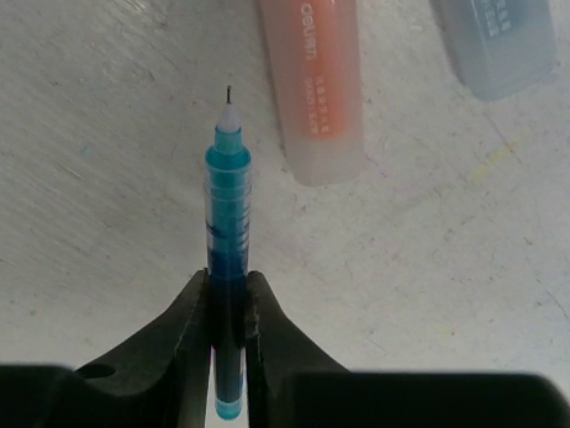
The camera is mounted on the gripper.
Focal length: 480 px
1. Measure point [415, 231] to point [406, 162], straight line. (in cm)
about 3.2 centimeters
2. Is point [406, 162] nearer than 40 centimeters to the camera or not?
yes
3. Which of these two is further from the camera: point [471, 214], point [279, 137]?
point [471, 214]
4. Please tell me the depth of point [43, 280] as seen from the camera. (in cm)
about 18.7 centimeters
